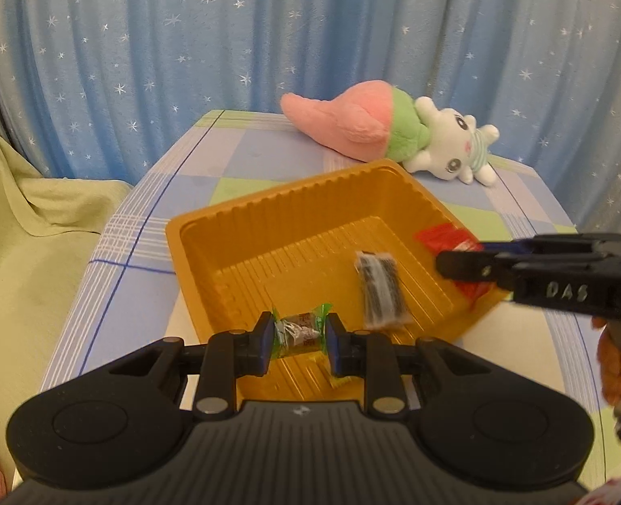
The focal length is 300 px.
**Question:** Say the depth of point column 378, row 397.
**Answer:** Approx. 0.065 m

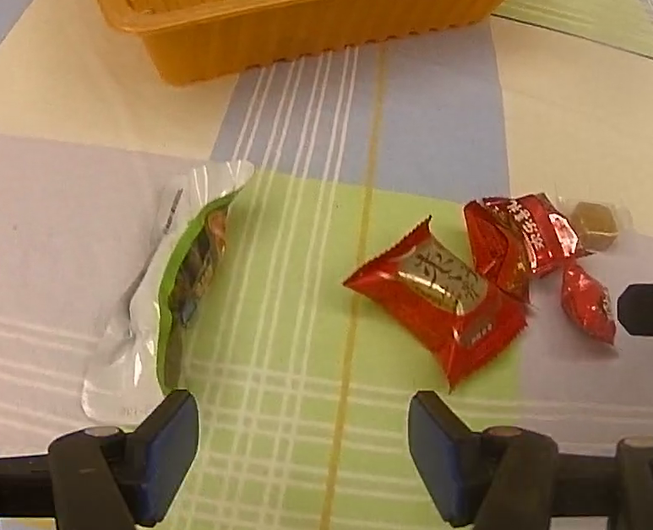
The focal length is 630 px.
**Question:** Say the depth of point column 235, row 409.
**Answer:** Approx. 0.229 m

